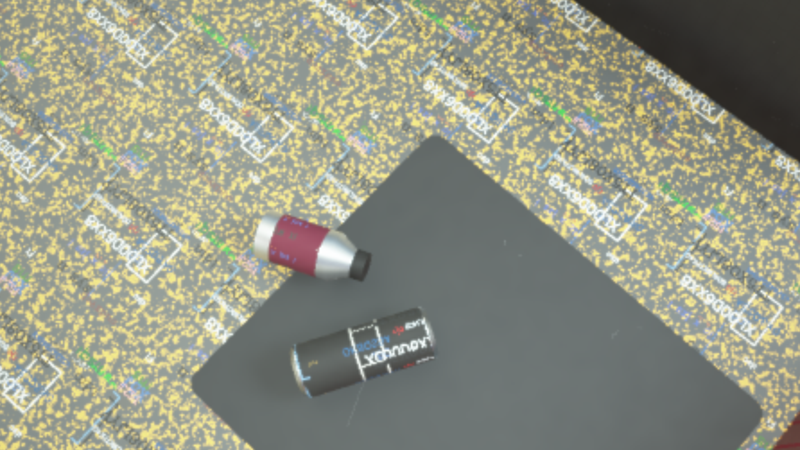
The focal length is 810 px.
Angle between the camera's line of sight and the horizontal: 71°
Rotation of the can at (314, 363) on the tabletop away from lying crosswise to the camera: 17°
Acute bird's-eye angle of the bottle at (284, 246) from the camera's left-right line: 20°
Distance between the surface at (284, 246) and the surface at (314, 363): 11.9 cm
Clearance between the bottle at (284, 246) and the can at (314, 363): 4.2 cm
